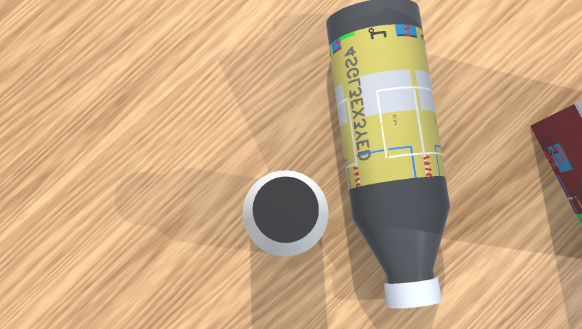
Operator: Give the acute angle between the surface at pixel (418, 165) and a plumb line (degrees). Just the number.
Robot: 73
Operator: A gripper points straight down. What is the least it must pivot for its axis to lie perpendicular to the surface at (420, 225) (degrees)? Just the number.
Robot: 26
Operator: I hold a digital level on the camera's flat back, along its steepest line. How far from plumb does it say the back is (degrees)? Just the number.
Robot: 82
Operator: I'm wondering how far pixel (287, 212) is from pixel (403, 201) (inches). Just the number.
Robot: 2.9
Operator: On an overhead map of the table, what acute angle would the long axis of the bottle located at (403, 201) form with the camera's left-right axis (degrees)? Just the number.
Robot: 83
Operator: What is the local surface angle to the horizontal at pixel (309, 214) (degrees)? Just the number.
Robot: 0
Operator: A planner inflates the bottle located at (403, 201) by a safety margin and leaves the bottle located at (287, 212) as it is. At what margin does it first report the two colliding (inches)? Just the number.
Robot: 0.6
